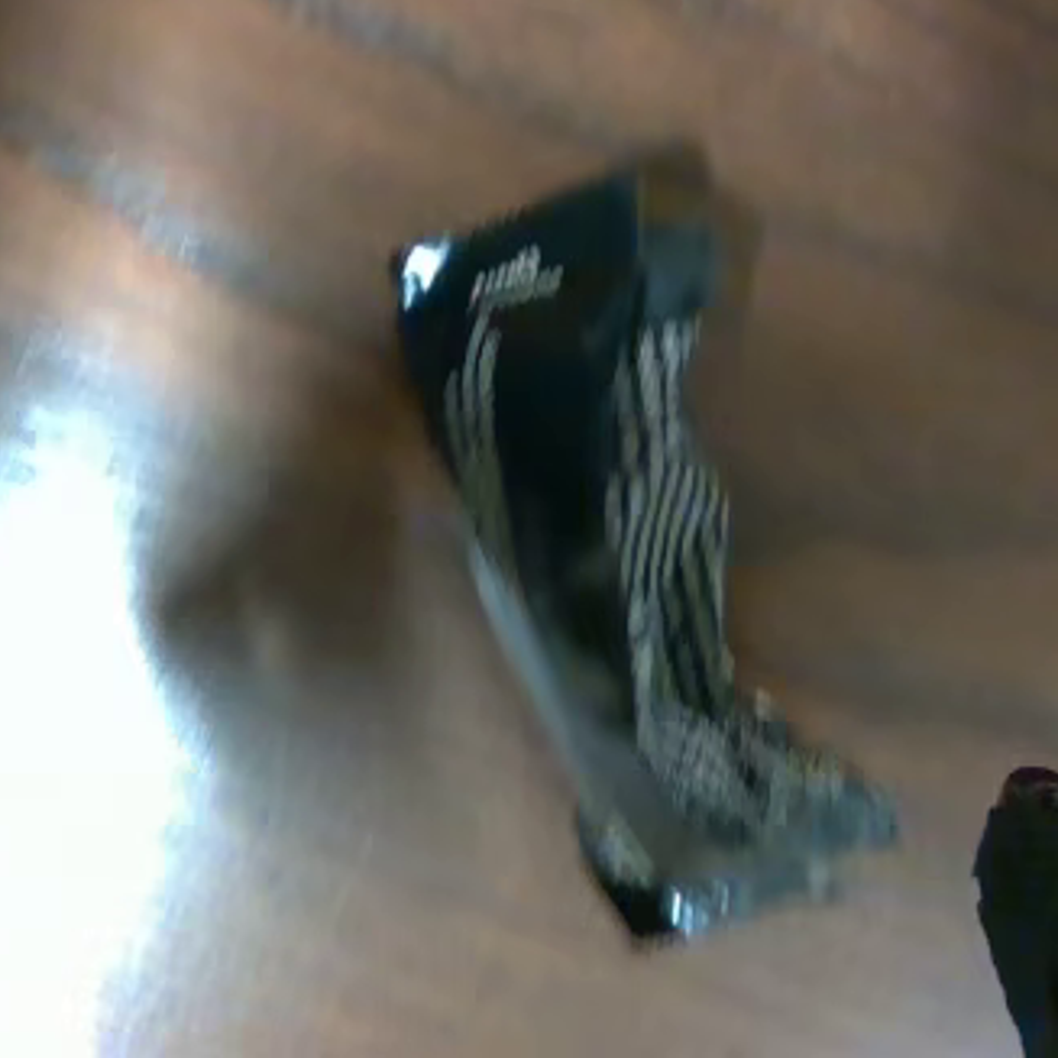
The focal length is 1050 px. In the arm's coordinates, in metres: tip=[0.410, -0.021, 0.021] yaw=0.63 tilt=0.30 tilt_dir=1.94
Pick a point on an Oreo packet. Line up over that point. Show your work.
Oreo packet: pixel (551, 299)
Spot straight below the gripper: (443, 719)
Offset right in the picture ~ 0.009 m
Offset up in the picture ~ 0.050 m
Picture right, in the arm's axes = (cos(yaw), sin(yaw)) = (cos(0.63), sin(0.63)) = (0.808, 0.589)
Picture up, in the arm's axes = (-sin(yaw), cos(yaw)) = (-0.589, 0.808)
Move = offset right * picture right + offset up * picture up = 0.009 * (0.808, 0.589) + 0.050 * (-0.589, 0.808) = (-0.022, 0.046) m
Target = tip + move = (0.410, -0.021) + (-0.022, 0.046) = (0.388, 0.025) m
Distance to move = sqrt((-0.022)**2 + 0.046**2) = 0.051 m
Lined up before moving (within 0.02 m)? 0.051 >= 0.02, so no
